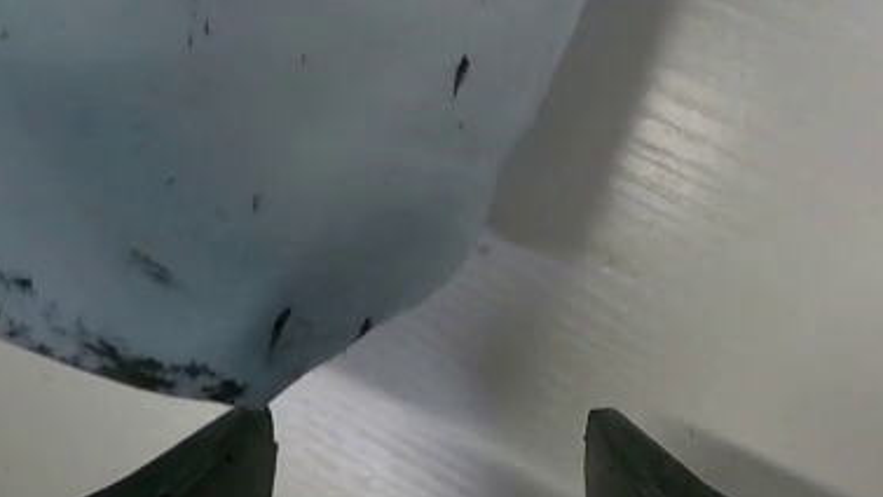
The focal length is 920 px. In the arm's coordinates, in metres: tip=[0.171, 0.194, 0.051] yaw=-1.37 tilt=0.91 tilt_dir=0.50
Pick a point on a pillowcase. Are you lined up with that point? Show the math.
Pillowcase: pixel (115, 62)
Spot straight below the gripper: (492, 404)
Gap right in the image: about -0.009 m
Gap up in the image: about 0.046 m
Image right, in the arm's axes = (cos(yaw), sin(yaw)) = (cos(-1.37), sin(-1.37)) = (0.199, -0.980)
Image up, in the arm's axes = (-sin(yaw), cos(yaw)) = (0.980, 0.199)
Move = gap right * image right + gap up * image up = -0.009 * (0.199, -0.980) + 0.046 * (0.980, 0.199) = (0.043, 0.018) m
Goal = tip + move = (0.171, 0.194) + (0.043, 0.018) = (0.214, 0.212) m
Length of the move = sqrt(0.043^2 + 0.018^2) = 0.047 m
Lined up (within 0.02 m)? 0.047 >= 0.02, so no
